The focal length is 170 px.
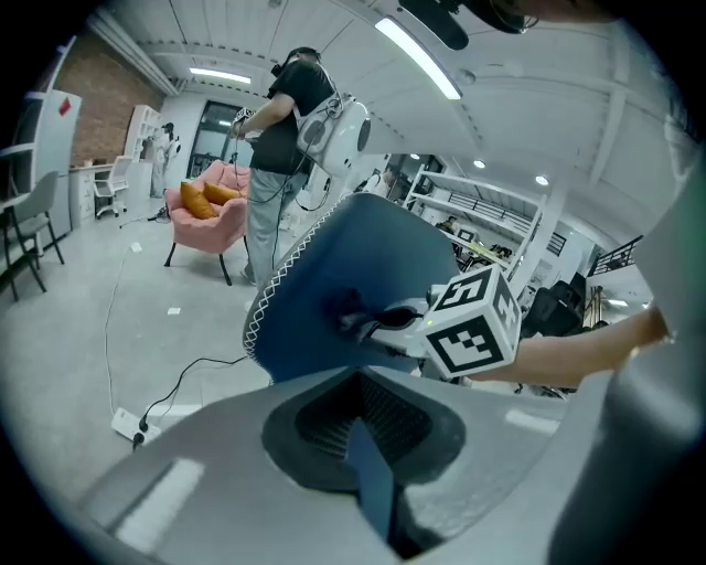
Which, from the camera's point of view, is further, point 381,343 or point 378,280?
point 378,280

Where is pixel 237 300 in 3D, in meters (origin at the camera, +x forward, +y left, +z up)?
(1.004, 0.808, -0.118)

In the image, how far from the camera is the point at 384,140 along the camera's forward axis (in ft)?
11.13

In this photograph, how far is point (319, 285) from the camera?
0.20m

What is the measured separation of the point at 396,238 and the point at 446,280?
0.528 feet

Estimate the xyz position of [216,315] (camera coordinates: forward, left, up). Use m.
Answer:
(0.833, 0.842, -0.192)

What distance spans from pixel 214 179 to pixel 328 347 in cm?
181.2

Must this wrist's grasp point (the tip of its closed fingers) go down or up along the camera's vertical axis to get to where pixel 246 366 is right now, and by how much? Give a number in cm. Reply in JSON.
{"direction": "down", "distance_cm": 35.7}

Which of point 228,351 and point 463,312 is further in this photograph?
point 228,351

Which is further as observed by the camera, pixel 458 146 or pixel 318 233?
pixel 458 146

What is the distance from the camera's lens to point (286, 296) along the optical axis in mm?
158

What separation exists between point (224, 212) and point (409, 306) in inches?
47.87

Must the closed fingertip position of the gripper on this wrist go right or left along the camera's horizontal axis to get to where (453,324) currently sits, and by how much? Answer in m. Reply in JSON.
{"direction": "right", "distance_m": 0.069}

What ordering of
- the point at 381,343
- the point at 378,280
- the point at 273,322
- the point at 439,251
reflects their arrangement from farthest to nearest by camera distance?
the point at 439,251 > the point at 378,280 > the point at 381,343 > the point at 273,322

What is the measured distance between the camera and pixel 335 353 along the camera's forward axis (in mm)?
238

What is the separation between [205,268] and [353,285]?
1.51 m

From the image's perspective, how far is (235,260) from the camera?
53.56 inches

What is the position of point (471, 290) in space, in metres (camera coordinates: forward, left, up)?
(0.129, -0.102, -0.006)

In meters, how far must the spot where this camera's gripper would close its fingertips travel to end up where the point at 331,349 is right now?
0.14

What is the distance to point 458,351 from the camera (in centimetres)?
12.2

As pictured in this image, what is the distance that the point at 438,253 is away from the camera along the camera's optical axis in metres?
0.30

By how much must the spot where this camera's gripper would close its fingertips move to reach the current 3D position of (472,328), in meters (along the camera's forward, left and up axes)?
(-0.001, -0.082, 0.019)

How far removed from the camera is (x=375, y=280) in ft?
0.80

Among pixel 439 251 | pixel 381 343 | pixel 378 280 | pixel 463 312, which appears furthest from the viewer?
pixel 439 251

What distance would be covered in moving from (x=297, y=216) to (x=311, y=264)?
2.64 metres

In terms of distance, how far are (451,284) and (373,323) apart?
0.369 ft

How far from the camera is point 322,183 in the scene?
13.734ft
